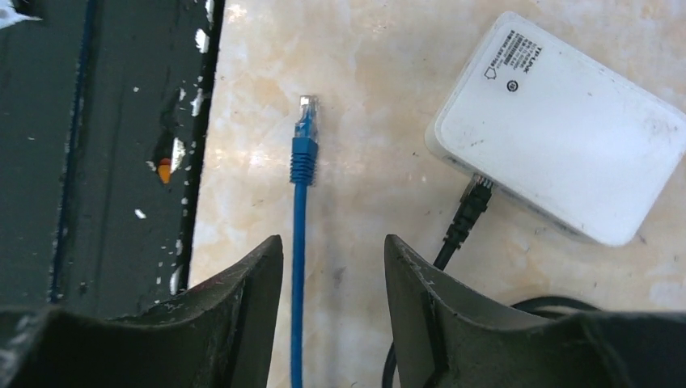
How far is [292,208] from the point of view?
0.592 ft

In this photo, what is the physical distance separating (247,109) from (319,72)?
0.042 m

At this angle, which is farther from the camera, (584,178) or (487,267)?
(487,267)

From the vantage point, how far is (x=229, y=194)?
0.594 ft

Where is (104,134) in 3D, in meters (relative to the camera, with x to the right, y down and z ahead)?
(-0.123, -0.032, 0.178)

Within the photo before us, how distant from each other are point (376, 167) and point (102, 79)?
0.485 feet

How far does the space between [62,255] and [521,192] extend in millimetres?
227

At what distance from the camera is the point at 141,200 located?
18.0 cm

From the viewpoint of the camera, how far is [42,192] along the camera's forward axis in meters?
0.176

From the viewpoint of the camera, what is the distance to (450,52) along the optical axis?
0.586 feet

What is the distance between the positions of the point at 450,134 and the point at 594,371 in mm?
134

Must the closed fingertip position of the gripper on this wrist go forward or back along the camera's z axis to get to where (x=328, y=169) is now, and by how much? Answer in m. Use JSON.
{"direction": "forward", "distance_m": 0.031}

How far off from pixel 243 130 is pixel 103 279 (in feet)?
0.347

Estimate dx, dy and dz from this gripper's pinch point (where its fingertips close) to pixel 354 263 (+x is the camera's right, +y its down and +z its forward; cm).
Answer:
(1.0, 1.4, 3.1)

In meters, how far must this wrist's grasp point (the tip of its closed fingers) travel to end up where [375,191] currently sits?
0.044

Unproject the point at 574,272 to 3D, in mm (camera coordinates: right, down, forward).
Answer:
(119, 39, 179)

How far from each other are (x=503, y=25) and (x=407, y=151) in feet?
0.232

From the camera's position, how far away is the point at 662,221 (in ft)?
0.583

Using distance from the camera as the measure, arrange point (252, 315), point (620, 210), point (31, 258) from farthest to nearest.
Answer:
1. point (31, 258)
2. point (620, 210)
3. point (252, 315)

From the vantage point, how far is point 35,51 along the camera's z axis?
175 mm

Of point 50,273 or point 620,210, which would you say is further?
point 50,273

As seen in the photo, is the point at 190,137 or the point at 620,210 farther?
the point at 190,137

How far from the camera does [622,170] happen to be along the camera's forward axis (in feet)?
0.507

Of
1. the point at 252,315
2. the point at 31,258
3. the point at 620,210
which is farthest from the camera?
the point at 31,258

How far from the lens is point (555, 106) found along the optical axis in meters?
0.155

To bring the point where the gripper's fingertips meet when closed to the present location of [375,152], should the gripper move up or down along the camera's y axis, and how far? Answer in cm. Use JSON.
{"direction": "up", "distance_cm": 4.3}

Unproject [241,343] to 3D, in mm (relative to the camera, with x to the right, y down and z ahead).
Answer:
(-25, 36, 85)
